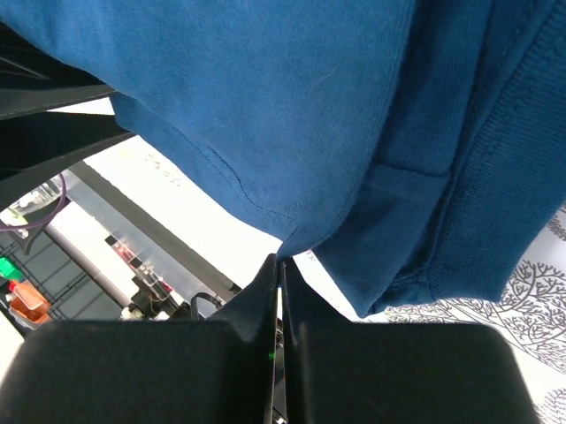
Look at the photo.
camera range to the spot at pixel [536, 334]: 12.0cm
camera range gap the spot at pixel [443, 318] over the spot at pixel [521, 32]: 8.6cm
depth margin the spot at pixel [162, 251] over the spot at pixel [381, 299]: 40.8cm
